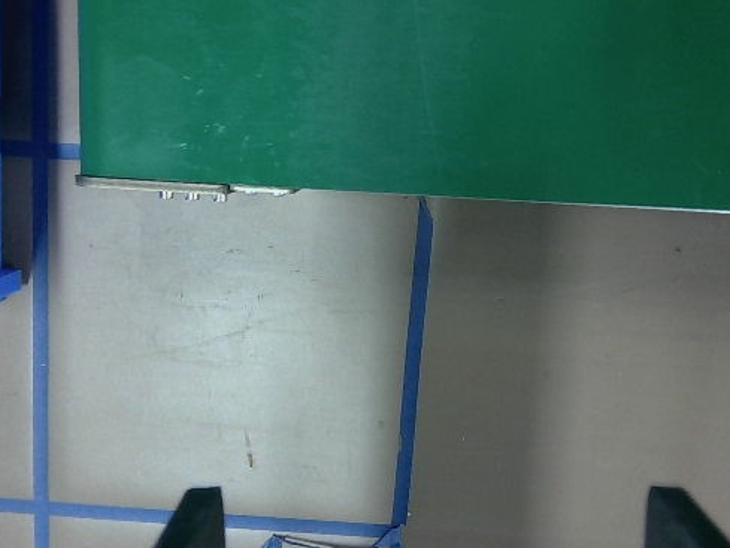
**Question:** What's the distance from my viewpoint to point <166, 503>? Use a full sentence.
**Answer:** From the lens, point <166, 503> is about 47.4 cm away.

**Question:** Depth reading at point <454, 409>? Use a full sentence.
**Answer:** The depth of point <454, 409> is 45.6 cm.

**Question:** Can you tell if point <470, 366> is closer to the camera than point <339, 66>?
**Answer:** No

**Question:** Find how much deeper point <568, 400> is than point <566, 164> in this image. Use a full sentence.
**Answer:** The difference in camera distance, point <568, 400> minus point <566, 164>, is 9.9 cm.

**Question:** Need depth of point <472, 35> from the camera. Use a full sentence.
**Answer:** Relative to the camera, point <472, 35> sits at a depth of 34.5 cm.

